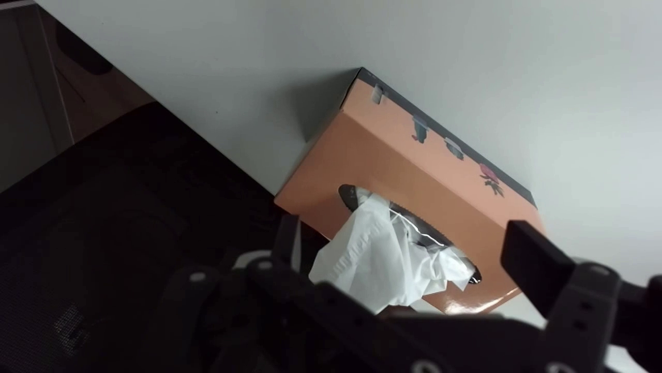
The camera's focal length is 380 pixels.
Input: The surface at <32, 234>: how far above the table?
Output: 10.3 centimeters
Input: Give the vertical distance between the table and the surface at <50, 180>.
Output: 4.1 centimeters
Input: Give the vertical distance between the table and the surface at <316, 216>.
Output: 12.2 centimeters
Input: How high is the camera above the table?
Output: 39.0 centimeters
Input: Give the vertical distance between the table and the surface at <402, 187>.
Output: 12.4 centimeters
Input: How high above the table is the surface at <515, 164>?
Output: 0.0 centimeters
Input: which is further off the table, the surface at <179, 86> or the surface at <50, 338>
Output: The surface at <50, 338>
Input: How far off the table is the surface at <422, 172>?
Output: 12.3 centimeters
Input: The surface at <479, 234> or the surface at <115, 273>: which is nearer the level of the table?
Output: The surface at <115, 273>
